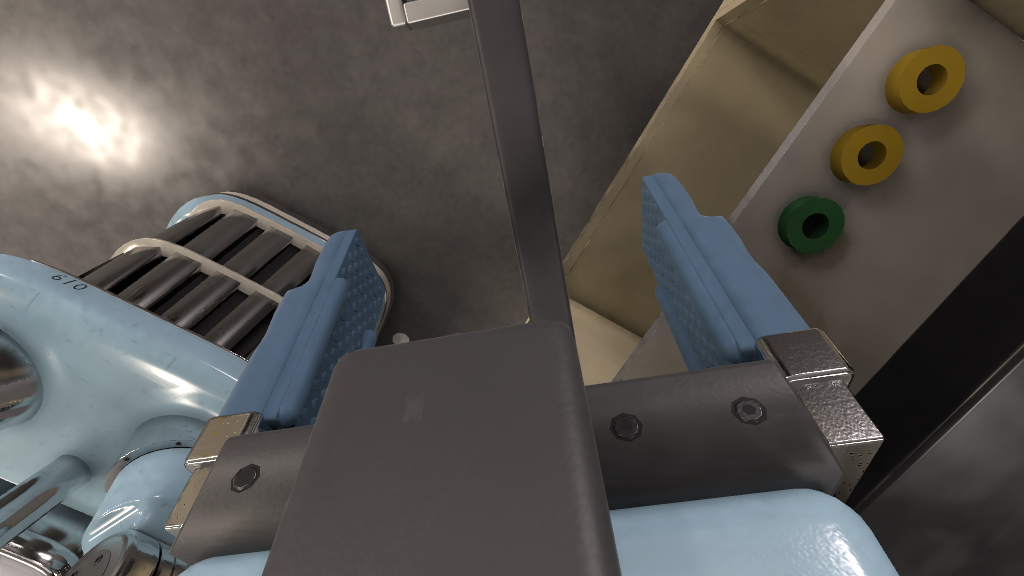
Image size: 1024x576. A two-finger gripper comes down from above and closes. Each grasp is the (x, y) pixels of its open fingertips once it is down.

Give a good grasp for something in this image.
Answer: [[789, 257], [824, 187]]

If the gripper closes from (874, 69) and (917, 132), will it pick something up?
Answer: No

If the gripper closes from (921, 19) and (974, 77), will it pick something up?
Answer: No

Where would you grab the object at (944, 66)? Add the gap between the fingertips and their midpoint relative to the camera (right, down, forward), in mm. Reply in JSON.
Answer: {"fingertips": [[913, 123], [924, 35]], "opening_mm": 81, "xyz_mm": [405, -206, 448]}

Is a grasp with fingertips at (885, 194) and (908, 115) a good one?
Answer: No

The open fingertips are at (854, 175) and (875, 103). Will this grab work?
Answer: No

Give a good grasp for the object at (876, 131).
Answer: [[850, 192], [871, 114]]

